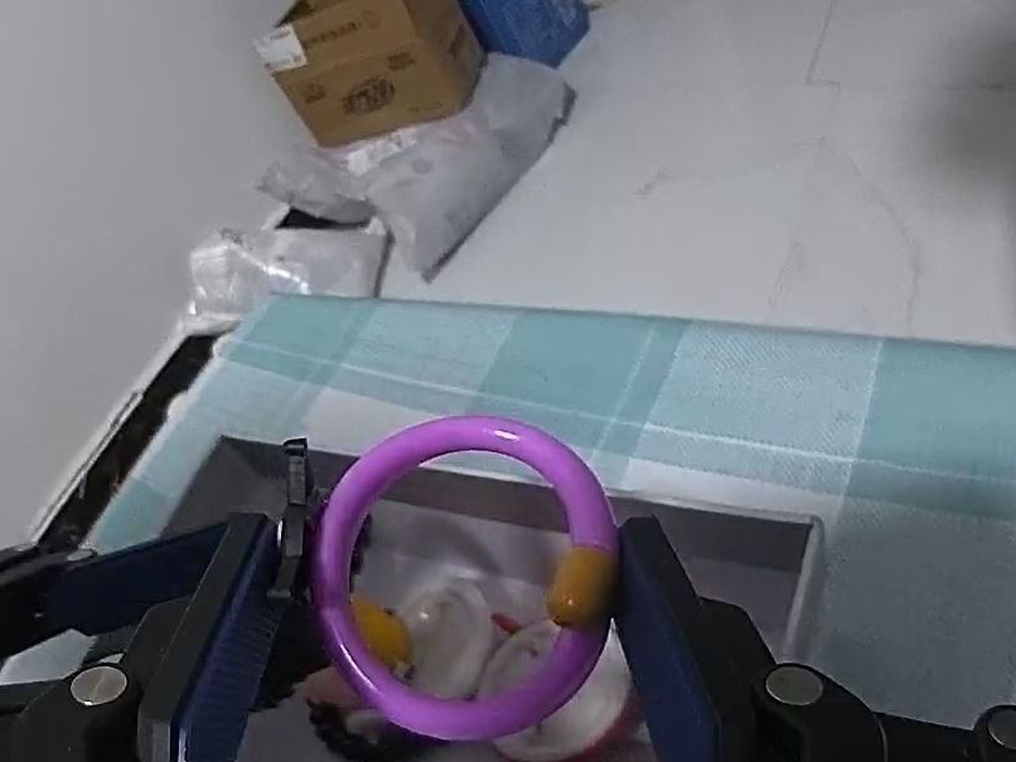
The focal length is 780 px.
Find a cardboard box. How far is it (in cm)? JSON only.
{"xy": [377, 49], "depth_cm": 103.6}
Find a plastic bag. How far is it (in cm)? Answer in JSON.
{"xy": [237, 271], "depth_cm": 107.6}
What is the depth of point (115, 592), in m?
0.168
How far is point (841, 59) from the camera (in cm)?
99.7
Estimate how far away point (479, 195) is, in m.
1.081
